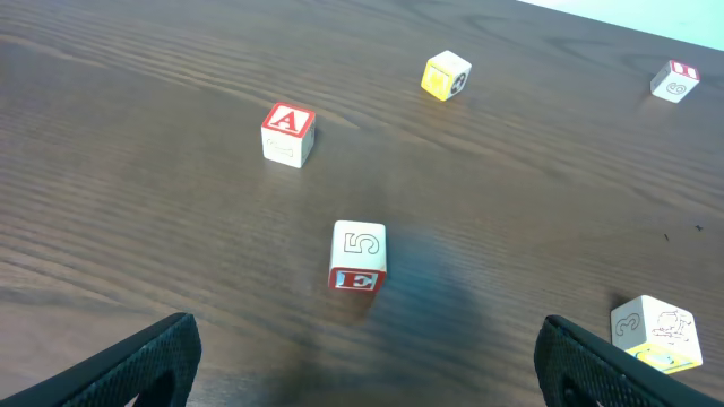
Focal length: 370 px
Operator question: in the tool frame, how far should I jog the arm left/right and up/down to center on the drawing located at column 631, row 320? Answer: 6.3 in to the right; 3.3 in down
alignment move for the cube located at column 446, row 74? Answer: 2.8 in to the right; 1.3 in up
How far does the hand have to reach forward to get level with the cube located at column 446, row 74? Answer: 10.8 in
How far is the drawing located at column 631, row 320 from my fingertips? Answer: 8.0 in
